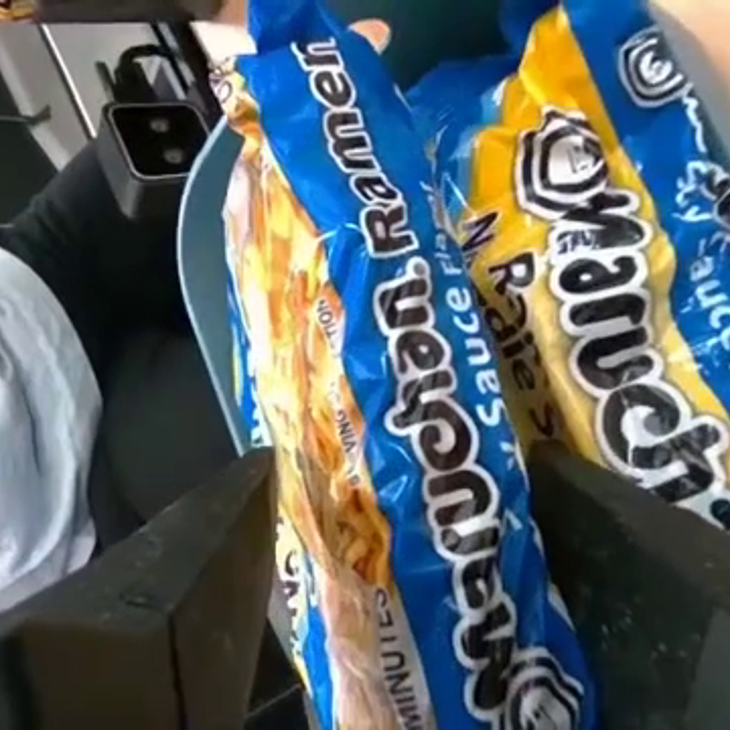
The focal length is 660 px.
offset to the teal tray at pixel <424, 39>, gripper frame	Right 0.3 inches; up 2.9 inches; forward 2.8 inches.
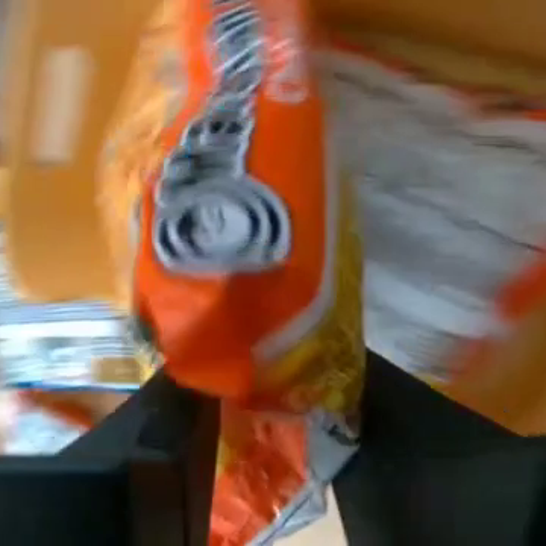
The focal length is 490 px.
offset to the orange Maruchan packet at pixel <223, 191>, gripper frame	Left 0.4 inches; up 1.7 inches; back 1.1 inches.
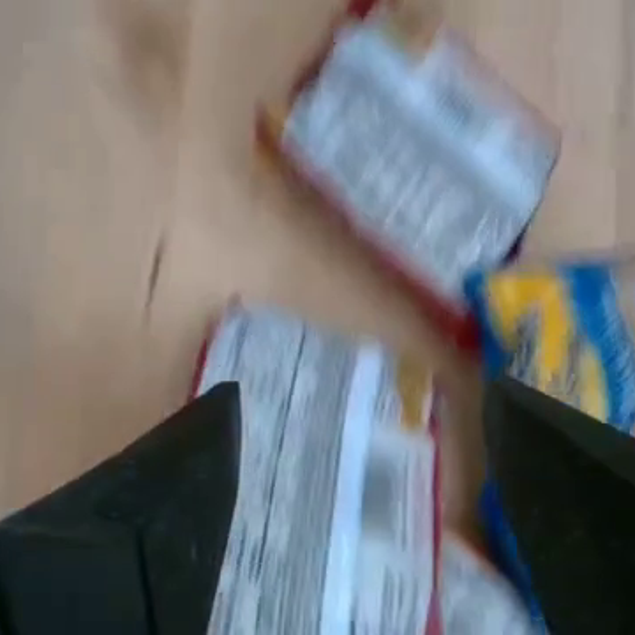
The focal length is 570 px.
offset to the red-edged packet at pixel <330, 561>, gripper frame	Left 0.1 inches; down 3.3 inches; forward 2.0 inches.
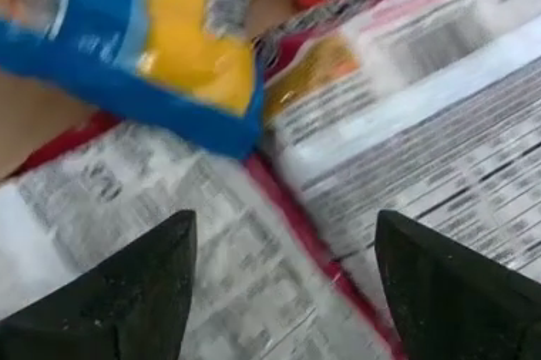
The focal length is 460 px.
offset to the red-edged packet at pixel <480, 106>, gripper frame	Right 2.3 inches; up 0.8 inches; forward 1.3 inches.
